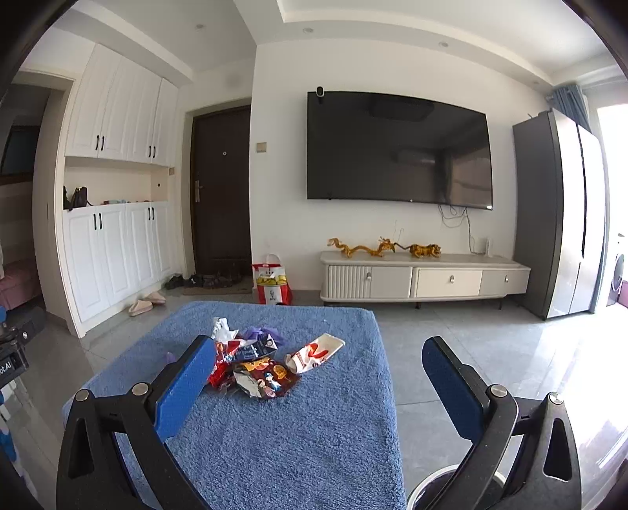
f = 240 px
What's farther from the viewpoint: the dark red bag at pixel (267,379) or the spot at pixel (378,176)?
The farther one is the spot at pixel (378,176).

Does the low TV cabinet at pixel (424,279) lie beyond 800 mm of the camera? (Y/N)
Y.

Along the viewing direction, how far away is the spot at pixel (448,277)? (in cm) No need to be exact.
Somewhere near 155 cm.

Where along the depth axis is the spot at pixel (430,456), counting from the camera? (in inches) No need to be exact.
22 in from the camera.

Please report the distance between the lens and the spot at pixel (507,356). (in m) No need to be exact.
0.99 m.

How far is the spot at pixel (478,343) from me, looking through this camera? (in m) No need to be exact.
I'd estimate 1.18 m.

